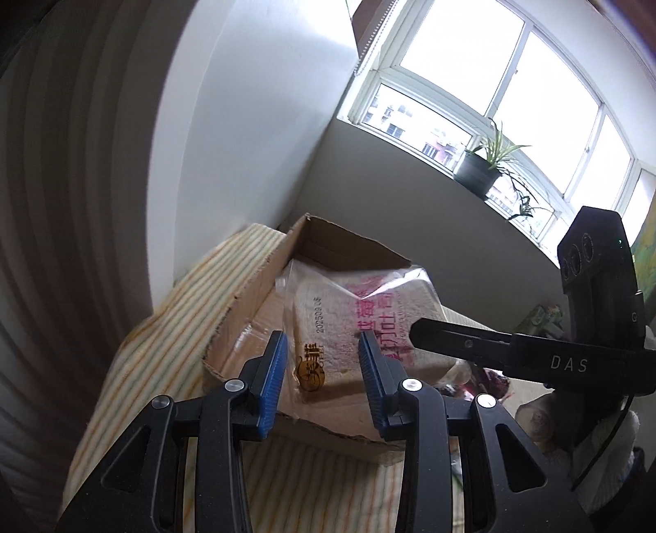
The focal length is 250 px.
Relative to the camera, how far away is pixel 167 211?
0.15 metres

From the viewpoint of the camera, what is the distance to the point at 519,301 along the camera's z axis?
832 millimetres

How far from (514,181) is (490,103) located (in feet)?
3.15

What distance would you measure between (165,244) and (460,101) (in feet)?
5.24

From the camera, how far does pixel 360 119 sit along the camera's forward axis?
3.993 feet

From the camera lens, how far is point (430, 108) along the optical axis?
44.45 inches

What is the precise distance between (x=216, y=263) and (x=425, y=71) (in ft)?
5.04

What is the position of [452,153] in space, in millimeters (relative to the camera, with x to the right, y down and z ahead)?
(796, -732, 1277)

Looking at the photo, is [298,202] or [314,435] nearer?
[314,435]

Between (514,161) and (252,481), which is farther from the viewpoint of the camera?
(514,161)

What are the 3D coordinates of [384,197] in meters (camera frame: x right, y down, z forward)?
(0.188, -0.230, 0.730)

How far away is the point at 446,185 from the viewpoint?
67.4cm

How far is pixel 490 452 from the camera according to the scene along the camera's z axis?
0.138 ft

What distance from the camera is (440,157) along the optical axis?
131.4 cm

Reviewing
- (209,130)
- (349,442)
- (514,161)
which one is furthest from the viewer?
(514,161)

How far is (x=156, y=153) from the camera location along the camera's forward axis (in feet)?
0.35

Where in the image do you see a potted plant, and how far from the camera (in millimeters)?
(480,172), 635 millimeters

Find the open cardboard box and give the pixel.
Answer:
(245, 300)

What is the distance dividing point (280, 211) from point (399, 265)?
1.187ft
